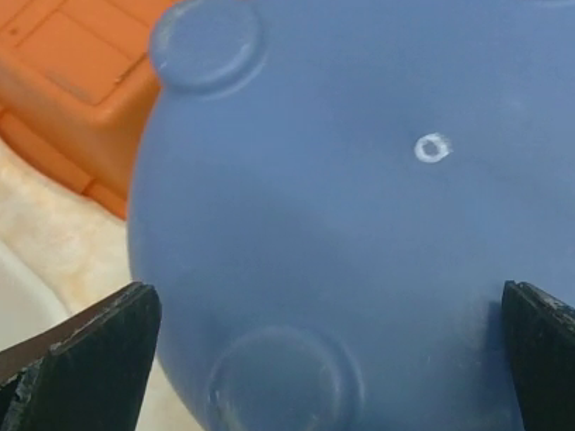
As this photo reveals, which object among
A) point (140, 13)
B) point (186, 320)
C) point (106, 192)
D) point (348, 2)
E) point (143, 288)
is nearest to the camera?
point (143, 288)

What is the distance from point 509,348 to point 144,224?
10.8 centimetres

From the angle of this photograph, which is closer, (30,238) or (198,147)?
(198,147)

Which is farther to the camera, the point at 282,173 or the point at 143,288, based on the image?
the point at 282,173

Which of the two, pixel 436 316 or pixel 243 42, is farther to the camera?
pixel 243 42

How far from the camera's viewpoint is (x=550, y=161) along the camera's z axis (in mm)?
160

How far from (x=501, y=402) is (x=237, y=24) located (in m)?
0.130

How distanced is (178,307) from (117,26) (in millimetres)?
311

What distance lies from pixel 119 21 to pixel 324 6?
277 mm

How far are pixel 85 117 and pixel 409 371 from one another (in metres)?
0.320

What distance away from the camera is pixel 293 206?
168mm

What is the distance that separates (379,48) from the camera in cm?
18.1

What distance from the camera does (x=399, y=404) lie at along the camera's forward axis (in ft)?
0.482

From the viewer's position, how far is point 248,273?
0.166 metres

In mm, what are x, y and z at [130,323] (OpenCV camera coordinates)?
(-33, 23, 130)

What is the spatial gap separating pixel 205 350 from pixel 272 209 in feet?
0.138

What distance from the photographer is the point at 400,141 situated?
0.169m

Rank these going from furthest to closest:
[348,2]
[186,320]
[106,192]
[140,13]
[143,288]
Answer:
[106,192], [140,13], [348,2], [186,320], [143,288]

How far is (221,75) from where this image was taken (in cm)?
18.2

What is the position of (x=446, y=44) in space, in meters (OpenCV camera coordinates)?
(0.047, -0.050, 0.177)

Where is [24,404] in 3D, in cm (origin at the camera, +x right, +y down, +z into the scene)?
(-3.7, 2.6, 8.7)

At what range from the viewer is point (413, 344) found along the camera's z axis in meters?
0.150

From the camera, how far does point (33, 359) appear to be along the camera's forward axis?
0.316ft
